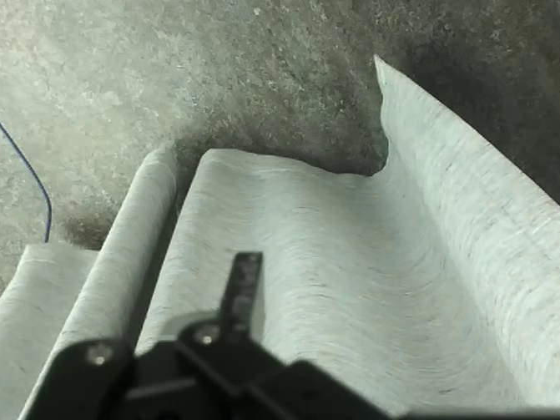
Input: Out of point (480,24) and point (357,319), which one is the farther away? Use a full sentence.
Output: For point (480,24) versus point (357,319), the deeper object is point (480,24).
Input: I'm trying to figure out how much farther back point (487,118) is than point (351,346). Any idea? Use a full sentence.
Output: Along the depth axis, point (487,118) lies beyond point (351,346) by 0.74 metres.
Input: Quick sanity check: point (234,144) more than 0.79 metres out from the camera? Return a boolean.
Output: true
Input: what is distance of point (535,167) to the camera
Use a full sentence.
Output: By my estimate, point (535,167) is 1.41 metres from the camera.
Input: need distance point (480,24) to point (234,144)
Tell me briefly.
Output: Straight-line distance, point (480,24) to point (234,144): 0.62 metres.
